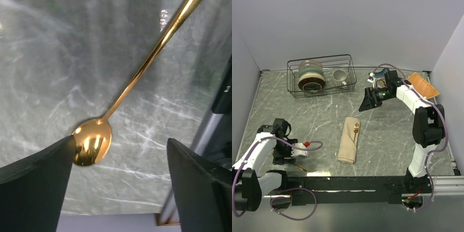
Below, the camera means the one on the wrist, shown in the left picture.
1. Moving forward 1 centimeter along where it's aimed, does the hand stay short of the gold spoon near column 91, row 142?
yes
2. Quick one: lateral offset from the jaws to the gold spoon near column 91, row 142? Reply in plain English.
The side offset from the fingertips to the gold spoon near column 91, row 142 works out to 1.2 inches left.
